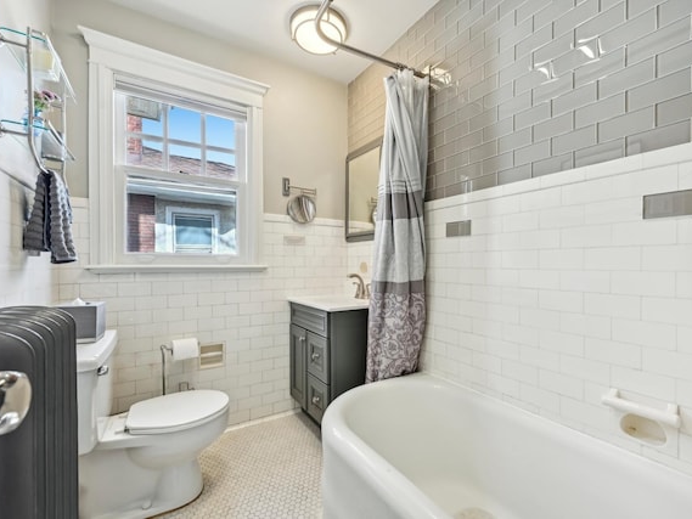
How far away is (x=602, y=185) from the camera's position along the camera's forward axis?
1.15 meters

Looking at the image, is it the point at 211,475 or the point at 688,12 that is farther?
the point at 211,475

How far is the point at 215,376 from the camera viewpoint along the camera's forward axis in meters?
2.15

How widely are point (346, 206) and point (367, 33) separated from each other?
118 centimetres

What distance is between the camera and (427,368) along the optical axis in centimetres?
187

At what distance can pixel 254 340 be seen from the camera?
7.51 ft

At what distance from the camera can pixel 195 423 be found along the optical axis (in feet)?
4.91

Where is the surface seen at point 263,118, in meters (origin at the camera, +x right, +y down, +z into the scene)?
(-0.59, -1.01, 2.35)

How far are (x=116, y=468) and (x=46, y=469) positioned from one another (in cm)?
90

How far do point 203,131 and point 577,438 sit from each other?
102 inches

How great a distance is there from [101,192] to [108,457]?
135 cm

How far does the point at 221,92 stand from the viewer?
220 cm

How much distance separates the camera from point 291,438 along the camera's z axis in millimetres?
2083

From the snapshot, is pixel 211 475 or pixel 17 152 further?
pixel 211 475

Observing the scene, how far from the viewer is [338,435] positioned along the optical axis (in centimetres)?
118

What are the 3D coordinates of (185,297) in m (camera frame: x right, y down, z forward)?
(-1.01, 0.24, 2.08)

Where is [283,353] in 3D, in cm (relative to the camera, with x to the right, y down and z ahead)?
(-45, 68, 239)

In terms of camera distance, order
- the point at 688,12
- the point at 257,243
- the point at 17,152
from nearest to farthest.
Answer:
1. the point at 688,12
2. the point at 17,152
3. the point at 257,243

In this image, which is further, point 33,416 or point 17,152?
point 17,152

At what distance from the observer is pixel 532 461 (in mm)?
1267

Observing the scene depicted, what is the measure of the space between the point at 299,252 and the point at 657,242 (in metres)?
1.98

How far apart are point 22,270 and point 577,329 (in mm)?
2131

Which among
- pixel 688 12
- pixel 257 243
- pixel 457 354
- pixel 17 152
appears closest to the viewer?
pixel 688 12
